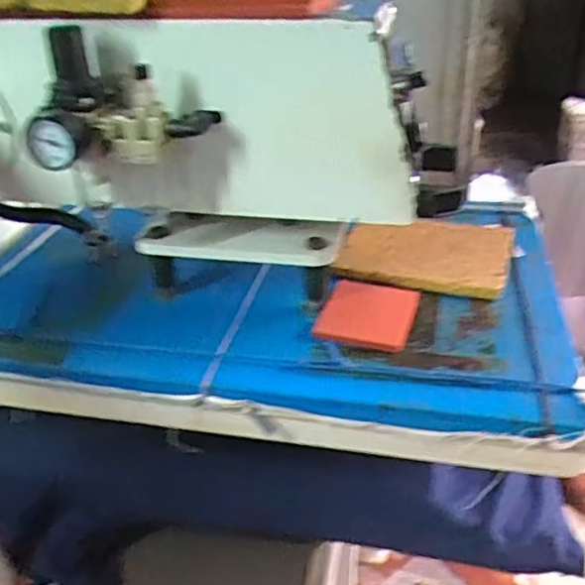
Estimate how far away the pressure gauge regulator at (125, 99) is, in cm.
47.3
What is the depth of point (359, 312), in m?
0.557
